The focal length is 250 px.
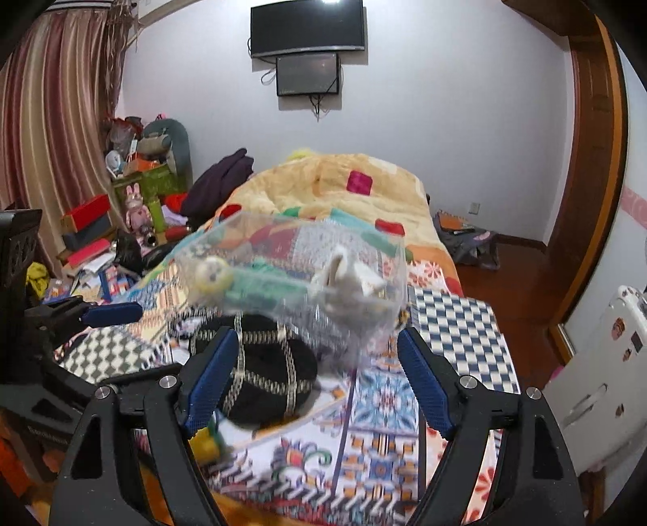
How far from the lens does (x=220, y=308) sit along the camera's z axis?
286mm

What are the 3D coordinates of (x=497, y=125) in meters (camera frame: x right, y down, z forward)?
(1.241, -0.978, 1.161)

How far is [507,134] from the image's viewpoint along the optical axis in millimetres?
1171

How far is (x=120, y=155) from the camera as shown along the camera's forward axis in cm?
139.5

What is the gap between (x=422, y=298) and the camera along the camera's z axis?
0.33m

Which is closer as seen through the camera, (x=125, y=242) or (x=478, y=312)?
(x=478, y=312)

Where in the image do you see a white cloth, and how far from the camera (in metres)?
(348, 279), 0.209 metres

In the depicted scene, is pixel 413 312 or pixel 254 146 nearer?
pixel 413 312

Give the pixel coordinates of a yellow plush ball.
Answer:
(212, 275)

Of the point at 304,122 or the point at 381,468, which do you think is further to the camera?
the point at 304,122

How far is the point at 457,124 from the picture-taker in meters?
1.25

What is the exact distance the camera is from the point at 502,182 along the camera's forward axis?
1384 millimetres

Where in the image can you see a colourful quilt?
(344, 190)

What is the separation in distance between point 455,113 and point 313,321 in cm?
170.0

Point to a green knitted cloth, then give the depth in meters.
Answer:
(263, 285), 0.241 meters

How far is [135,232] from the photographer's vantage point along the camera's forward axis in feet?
3.33

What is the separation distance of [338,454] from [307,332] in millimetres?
110

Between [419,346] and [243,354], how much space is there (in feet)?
0.54

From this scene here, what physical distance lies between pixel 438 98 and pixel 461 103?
17.2 centimetres

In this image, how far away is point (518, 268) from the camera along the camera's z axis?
4.493 ft

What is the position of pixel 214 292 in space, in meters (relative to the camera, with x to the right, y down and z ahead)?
(-0.117, 0.027, 0.271)

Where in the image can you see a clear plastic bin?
(283, 275)
